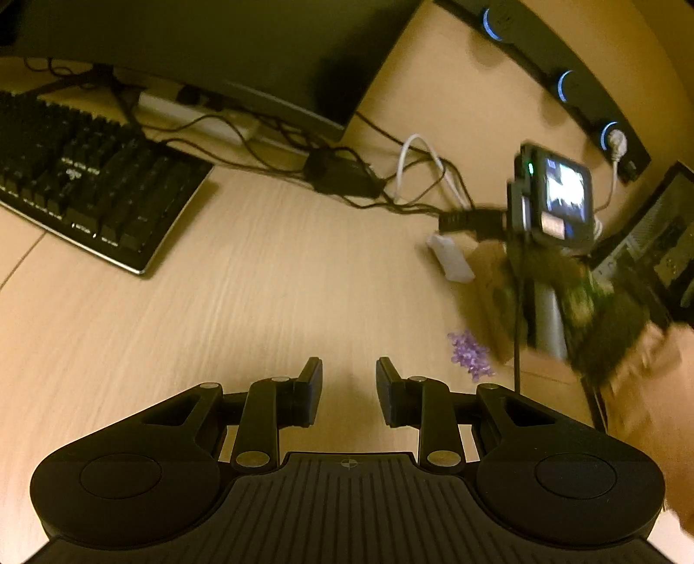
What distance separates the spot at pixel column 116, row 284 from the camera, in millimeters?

194 millimeters

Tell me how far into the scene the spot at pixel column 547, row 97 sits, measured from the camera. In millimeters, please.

378 millimeters

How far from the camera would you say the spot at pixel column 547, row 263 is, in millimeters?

256 millimeters

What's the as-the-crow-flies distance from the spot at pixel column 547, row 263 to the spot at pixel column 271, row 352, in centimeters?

24.8 centimeters

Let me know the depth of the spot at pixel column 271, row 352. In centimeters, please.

22.9 centimeters

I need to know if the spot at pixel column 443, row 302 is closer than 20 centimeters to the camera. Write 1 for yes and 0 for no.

0

